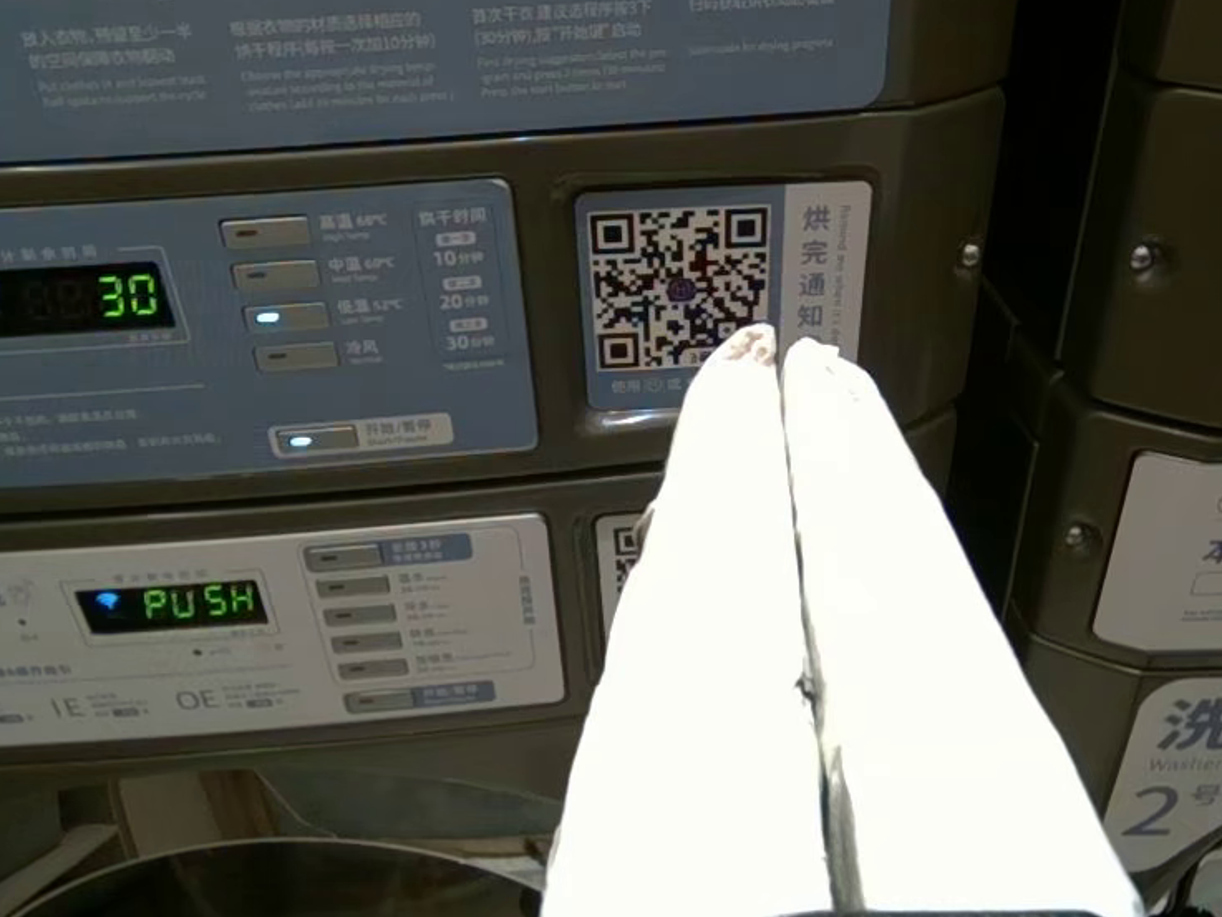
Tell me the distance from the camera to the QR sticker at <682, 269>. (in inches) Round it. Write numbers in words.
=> fifteen inches
